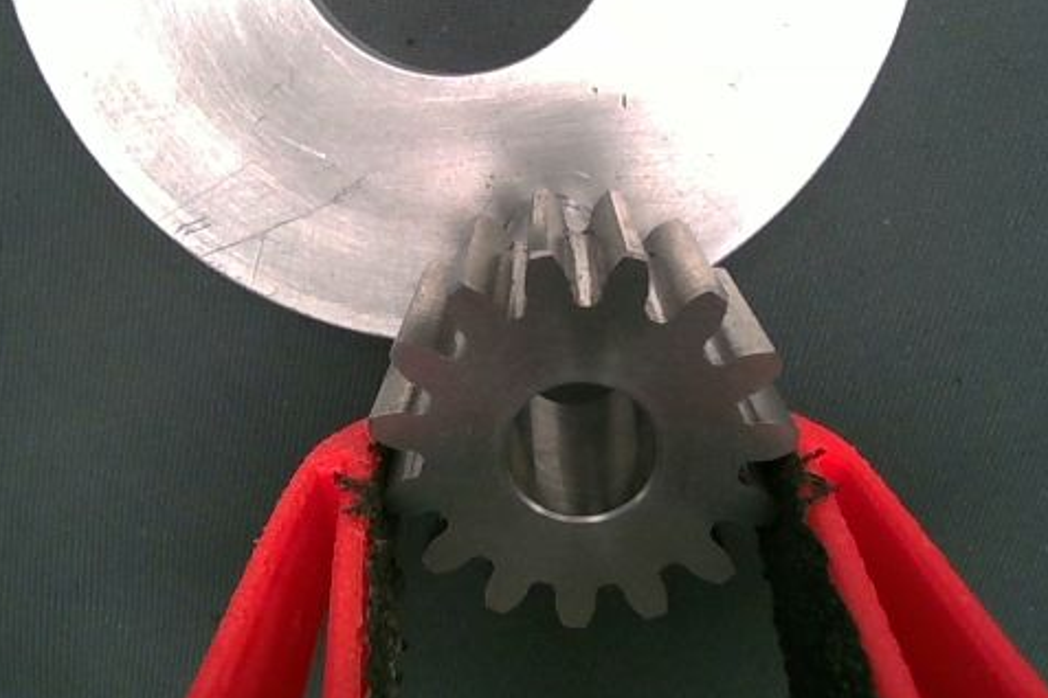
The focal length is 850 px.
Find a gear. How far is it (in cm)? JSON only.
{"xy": [596, 365], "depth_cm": 8.0}
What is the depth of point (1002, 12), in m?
0.13
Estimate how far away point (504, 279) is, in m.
0.09
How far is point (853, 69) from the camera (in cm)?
13.1
